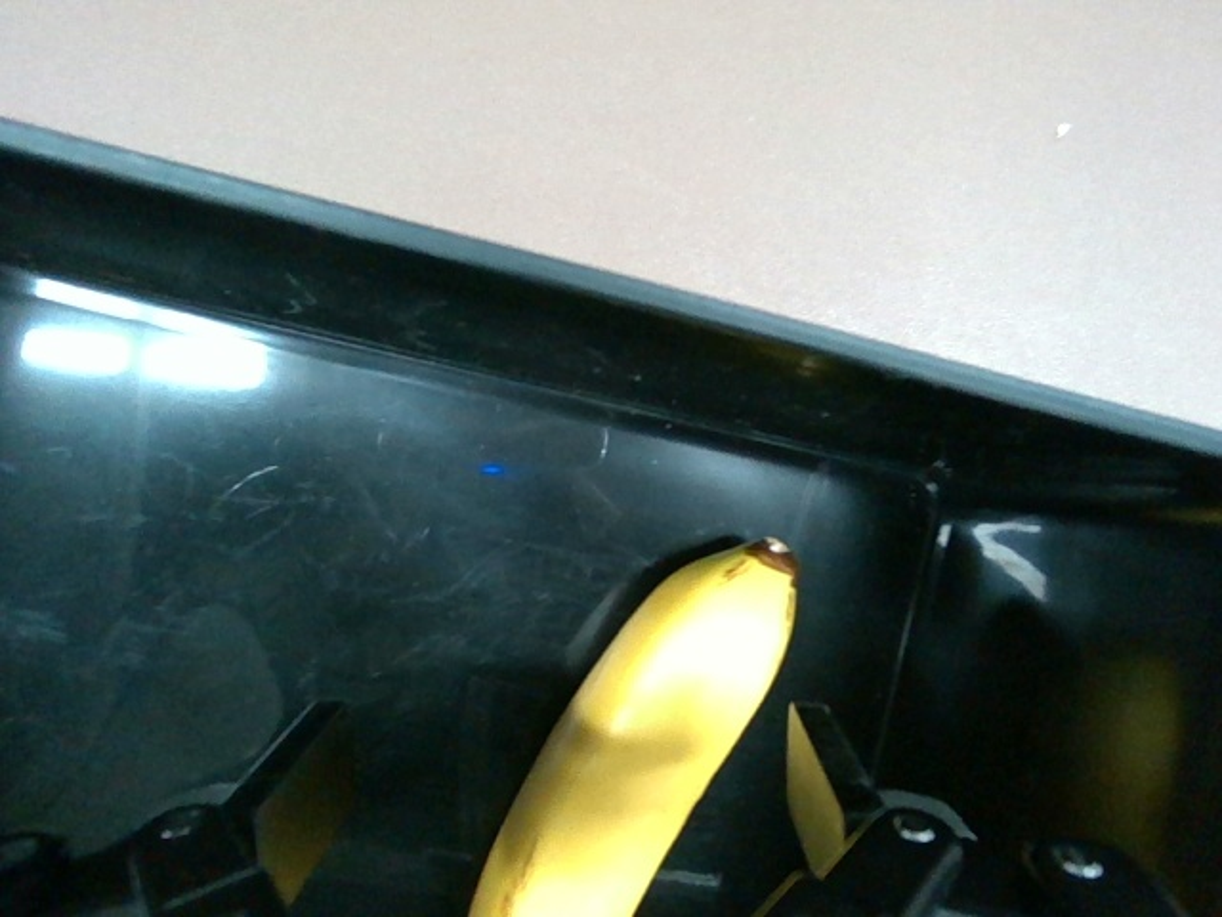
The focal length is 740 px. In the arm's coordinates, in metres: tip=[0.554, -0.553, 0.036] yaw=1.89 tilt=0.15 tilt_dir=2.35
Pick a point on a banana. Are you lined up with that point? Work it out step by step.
Banana: pixel (659, 734)
Spot straight below the gripper: (569, 738)
Error right in the image ~ 0.020 m
Error up in the image ~ 0.002 m
Image right, in the arm's axes = (cos(yaw), sin(yaw)) = (cos(1.89), sin(1.89)) = (-0.314, 0.949)
Image up, in the arm's axes = (-sin(yaw), cos(yaw)) = (-0.949, -0.314)
Move = error right * image right + error up * image up = 0.020 * (-0.314, 0.949) + 0.002 * (-0.949, -0.314) = (-0.008, 0.018) m
Goal = tip + move = (0.554, -0.553) + (-0.008, 0.018) = (0.546, -0.535) m
Length of the move = sqrt((-0.008)**2 + 0.018**2) = 0.01970 m
Lined up (within 0.02 m)? 0.01970 < 0.02, so yes
